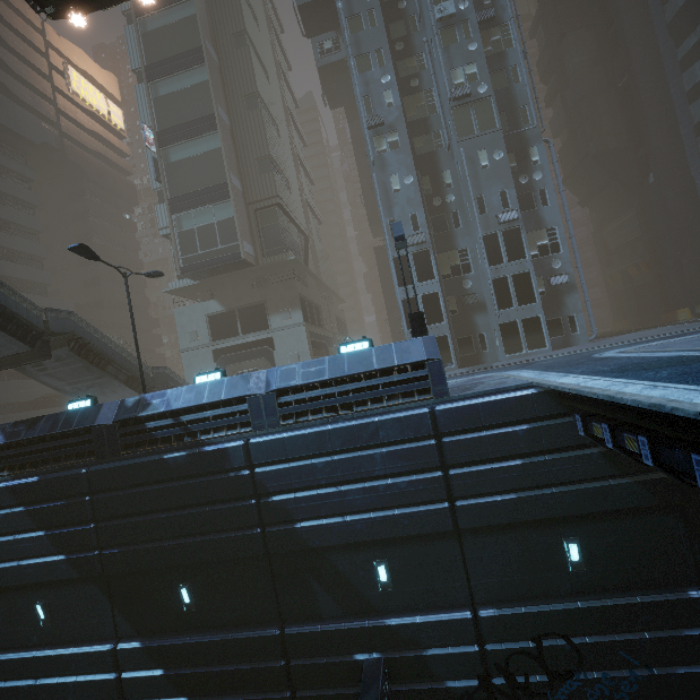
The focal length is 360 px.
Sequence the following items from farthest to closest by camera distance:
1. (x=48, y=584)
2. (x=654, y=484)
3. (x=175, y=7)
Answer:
(x=175, y=7)
(x=48, y=584)
(x=654, y=484)

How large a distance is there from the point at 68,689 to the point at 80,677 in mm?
587

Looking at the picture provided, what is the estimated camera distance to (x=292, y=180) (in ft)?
129

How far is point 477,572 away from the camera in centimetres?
1054

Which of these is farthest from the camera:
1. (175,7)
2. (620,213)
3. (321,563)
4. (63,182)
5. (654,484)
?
(63,182)

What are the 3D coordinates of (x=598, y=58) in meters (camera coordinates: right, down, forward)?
(24.42, -28.58, 35.49)

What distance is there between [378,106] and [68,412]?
26028mm

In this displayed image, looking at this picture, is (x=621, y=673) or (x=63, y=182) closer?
(x=621, y=673)

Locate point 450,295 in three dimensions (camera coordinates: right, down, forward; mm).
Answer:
(7225, -3874, 25861)

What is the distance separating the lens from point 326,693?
36.0 feet

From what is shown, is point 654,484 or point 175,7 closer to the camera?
point 654,484

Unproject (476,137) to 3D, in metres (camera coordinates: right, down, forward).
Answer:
(8.54, -14.29, 24.39)

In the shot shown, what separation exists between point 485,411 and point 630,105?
40.3 m

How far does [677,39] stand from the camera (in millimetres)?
30662

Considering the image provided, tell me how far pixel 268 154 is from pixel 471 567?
34375 mm

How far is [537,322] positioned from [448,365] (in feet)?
20.8

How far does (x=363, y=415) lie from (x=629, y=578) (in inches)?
337

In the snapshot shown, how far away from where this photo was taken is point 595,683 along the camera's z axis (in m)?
9.76

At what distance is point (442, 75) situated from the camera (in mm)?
24865

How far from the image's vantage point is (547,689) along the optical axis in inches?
392

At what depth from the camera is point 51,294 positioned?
162ft

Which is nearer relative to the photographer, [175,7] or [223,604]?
[223,604]

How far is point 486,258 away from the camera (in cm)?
2372
